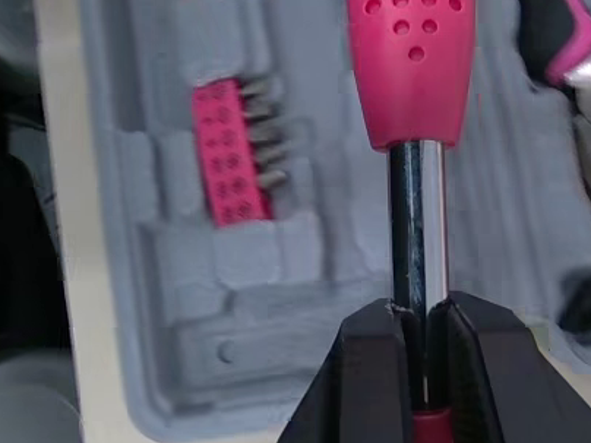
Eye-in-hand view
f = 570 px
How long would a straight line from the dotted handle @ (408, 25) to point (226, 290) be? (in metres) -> about 0.115 metres
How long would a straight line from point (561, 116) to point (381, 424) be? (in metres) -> about 0.128 metres
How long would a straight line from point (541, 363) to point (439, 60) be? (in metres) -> about 0.053 metres
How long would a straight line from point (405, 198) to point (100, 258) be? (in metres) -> about 0.144 metres
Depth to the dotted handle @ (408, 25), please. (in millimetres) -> about 96 millimetres
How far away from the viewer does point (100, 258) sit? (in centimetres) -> about 21.0 centimetres
